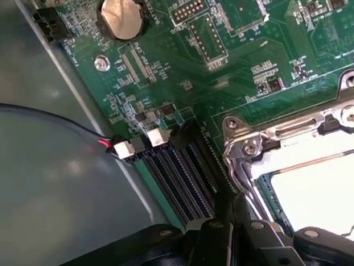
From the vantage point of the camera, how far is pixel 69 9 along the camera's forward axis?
0.501 ft

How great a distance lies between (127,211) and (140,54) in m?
0.082

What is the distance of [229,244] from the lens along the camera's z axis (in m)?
0.098

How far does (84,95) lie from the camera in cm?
16.9

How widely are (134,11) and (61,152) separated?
7.1 centimetres

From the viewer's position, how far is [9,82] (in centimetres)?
13.6

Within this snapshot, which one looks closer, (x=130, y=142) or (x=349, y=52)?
(x=349, y=52)

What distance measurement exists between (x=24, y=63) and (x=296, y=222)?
0.491ft

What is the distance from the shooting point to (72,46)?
6.36 inches

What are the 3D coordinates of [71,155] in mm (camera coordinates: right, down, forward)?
(-49, 10, 152)

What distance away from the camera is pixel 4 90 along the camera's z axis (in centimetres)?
13.3

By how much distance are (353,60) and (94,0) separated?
0.117m

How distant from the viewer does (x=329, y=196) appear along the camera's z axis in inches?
5.66

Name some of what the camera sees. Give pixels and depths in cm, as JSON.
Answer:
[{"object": "green motherboard", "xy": [190, 41], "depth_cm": 14.0}, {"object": "bright square cpu", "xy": [327, 190], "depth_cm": 14.3}]

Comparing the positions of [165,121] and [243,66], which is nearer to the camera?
[243,66]

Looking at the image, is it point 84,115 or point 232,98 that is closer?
point 232,98

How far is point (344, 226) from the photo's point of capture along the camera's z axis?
0.490 feet

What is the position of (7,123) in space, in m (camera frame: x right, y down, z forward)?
(-0.066, -0.004, 0.130)
